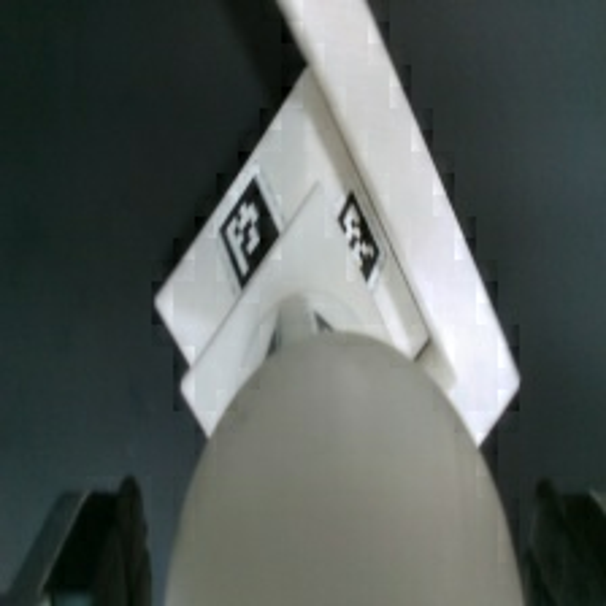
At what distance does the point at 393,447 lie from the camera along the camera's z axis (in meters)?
0.069

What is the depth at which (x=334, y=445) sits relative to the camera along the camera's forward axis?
0.226ft

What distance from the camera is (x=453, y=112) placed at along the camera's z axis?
18.9cm

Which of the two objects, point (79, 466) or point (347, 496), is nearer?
point (347, 496)

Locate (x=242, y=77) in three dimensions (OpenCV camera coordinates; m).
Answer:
(-0.027, -0.052, 0.179)

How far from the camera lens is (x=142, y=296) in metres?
0.188

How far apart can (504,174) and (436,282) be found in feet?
0.183

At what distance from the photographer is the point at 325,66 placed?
0.152 meters

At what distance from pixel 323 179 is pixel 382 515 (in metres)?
0.116

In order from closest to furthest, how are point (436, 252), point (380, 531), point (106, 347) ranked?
point (380, 531), point (436, 252), point (106, 347)

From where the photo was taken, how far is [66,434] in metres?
0.194

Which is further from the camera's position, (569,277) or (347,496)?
(569,277)

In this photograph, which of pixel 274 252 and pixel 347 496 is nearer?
pixel 347 496

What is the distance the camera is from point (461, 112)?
19.0cm

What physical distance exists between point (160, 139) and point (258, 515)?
139 mm

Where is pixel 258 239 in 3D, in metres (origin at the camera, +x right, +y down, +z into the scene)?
(-0.019, -0.013, 0.168)

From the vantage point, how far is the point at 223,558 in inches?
2.54

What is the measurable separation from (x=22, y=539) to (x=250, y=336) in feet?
0.481

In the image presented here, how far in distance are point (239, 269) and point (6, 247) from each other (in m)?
0.101

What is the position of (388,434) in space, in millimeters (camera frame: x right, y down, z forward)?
(13, 13, 70)

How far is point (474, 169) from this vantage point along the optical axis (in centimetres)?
19.4

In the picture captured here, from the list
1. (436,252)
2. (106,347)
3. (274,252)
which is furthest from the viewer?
(106,347)

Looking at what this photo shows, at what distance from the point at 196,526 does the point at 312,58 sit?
0.114m
